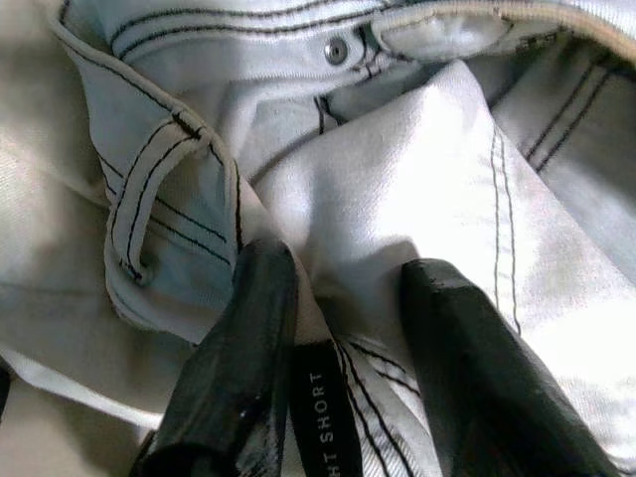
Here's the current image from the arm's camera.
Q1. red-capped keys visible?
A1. no

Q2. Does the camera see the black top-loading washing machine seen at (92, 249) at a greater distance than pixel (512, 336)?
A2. no black top-loading washing machine visible

